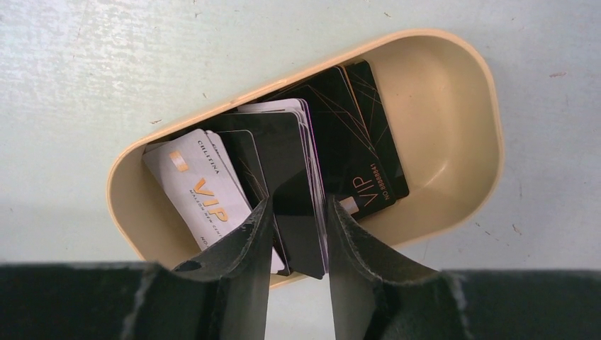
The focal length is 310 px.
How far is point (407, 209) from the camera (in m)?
0.181
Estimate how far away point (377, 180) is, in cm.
17.4
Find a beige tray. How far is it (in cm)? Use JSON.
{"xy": [432, 74], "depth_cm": 16.4}
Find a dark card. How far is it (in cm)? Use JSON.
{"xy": [361, 79], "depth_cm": 16.1}
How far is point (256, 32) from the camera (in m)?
0.159
